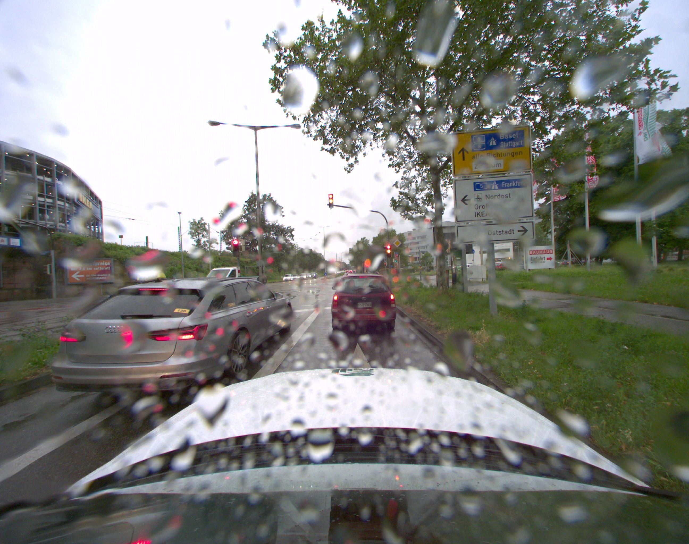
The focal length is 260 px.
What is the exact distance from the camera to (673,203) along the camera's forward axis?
866cm

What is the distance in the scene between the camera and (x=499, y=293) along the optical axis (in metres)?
12.7

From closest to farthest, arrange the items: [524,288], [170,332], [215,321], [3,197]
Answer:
[170,332] < [215,321] < [524,288] < [3,197]

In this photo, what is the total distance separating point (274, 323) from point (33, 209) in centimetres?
8614

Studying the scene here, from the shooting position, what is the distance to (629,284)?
35.3 feet

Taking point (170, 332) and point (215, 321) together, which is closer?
point (170, 332)

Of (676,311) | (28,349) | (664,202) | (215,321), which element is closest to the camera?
(215,321)

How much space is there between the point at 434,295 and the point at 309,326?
20.3ft

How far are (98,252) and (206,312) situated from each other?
38.2 metres

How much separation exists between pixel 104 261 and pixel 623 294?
43.8 m

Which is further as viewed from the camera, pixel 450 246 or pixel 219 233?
pixel 219 233

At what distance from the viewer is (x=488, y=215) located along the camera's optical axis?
6722 millimetres

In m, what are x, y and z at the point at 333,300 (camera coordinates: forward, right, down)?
(6.24, -0.39, 0.70)

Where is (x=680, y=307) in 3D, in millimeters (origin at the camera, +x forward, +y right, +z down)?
(7356, 9451, 1032)

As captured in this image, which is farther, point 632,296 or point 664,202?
point 632,296

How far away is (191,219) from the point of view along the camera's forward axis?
45.9m

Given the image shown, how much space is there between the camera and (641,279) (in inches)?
444

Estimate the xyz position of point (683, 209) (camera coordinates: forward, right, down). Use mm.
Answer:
(8516, 11027, -1978)

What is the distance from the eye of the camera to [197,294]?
3150mm

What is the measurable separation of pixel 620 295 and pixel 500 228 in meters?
6.97

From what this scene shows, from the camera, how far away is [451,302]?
9098 mm

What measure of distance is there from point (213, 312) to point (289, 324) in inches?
137

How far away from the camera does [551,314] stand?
6.23 metres
